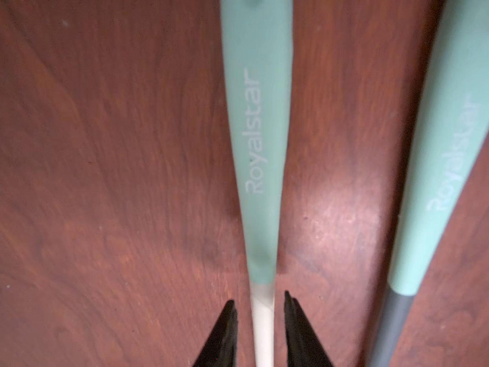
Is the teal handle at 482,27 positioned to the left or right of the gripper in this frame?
Right

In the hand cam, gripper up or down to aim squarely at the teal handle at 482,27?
Up

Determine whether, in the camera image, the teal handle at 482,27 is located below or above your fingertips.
Above

